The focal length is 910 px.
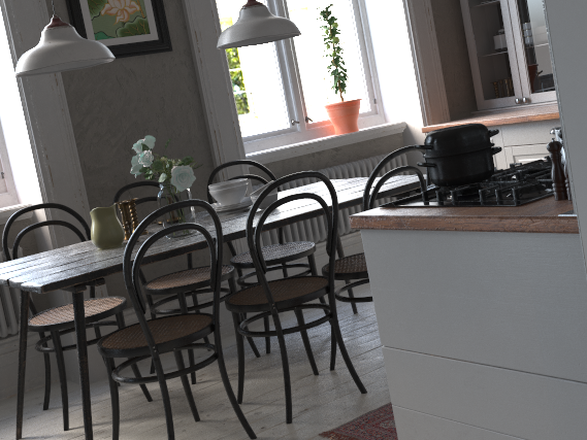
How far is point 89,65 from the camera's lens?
369cm

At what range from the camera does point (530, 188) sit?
2171 millimetres

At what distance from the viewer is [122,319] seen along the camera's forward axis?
3.98m

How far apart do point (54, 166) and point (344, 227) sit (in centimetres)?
189

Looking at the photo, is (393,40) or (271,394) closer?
(271,394)

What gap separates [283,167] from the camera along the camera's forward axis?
17.9 feet

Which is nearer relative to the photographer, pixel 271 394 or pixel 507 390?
pixel 507 390

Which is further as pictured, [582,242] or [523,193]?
[523,193]

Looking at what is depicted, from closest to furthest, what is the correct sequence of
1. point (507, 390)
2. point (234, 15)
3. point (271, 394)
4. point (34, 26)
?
point (507, 390), point (271, 394), point (34, 26), point (234, 15)

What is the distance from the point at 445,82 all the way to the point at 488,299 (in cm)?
403

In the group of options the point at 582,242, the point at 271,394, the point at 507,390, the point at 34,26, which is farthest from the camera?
the point at 34,26

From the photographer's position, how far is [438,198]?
2.31 meters

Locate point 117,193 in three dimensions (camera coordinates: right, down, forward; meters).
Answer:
(-0.85, -0.13, 4.44)

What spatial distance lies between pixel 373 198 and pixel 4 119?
208cm

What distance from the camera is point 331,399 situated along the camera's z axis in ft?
11.8

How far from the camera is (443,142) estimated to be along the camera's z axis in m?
2.30

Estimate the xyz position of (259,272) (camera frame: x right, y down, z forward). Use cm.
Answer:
(-12, 19, 338)

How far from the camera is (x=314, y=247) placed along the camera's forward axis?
4528 mm

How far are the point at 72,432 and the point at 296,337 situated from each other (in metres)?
1.25

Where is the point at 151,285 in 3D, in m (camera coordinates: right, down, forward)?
(-0.67, 0.31, 4.31)

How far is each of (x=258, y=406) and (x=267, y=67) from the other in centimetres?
659

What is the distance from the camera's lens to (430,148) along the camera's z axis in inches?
91.6

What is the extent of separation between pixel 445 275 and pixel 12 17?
2.93m
